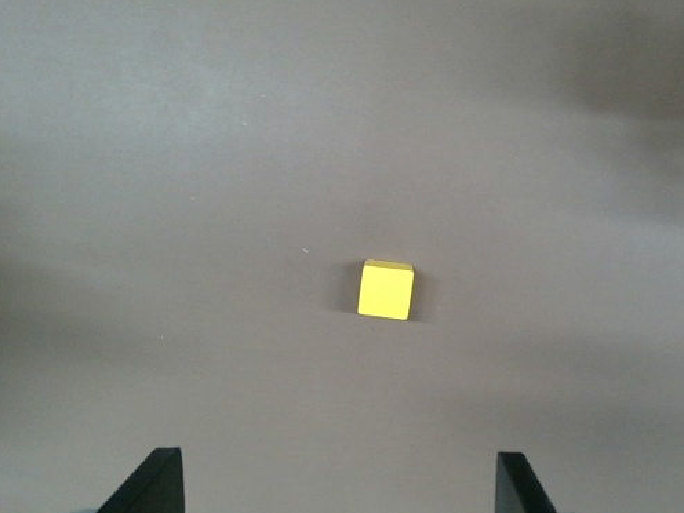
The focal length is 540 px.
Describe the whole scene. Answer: A single small yellow cube sits on a plain greyish surface, with soft shadows around it. Two dark gripper fingers reach in from the bottom edge. A few tiny pale specks are scattered on the surface.
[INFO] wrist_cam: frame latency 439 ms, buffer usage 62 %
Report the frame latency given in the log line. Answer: The frame latency is 439 ms.
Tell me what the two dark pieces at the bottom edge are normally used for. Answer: They look like gripper fingers, which are normally used for grasping and holding objects.
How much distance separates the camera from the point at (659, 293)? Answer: 0.541 metres
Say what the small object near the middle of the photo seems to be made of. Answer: It seems to be made of painted wood or plastic, though the photo doesn't show which.
